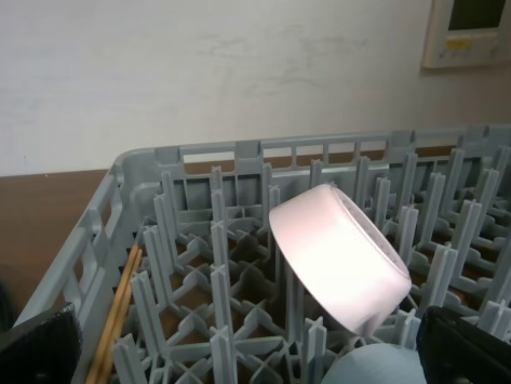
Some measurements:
Operator: Is the white bowl seen at (347, 264) to the gripper's left or to its right?
Robot: Right.
Operator: The white bowl seen at (347, 264): how far in front of the fingers, along the direction the hand points?
Robot: 11 cm.
